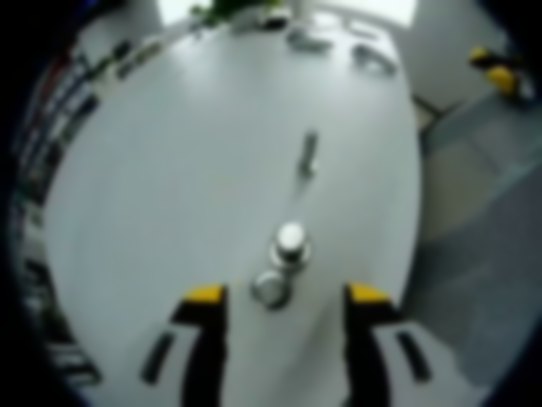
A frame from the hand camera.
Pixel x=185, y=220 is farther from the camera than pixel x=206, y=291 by 0.086 metres.
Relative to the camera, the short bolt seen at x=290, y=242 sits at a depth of 0.100 metres.
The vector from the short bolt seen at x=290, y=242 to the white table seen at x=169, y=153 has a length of 0.223 metres.
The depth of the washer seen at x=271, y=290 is 0.151 metres.
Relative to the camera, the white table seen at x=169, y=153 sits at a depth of 0.213 metres.
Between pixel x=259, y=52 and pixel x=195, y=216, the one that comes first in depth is pixel x=195, y=216.
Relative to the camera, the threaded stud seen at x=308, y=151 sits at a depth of 0.159 metres.
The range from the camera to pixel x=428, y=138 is 0.211 metres.
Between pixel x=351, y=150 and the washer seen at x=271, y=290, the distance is 0.182 metres.
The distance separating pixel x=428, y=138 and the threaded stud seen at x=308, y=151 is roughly 0.236 metres.
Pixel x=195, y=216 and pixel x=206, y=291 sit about 0.108 metres from each other.
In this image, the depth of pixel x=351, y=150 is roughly 0.205 metres.
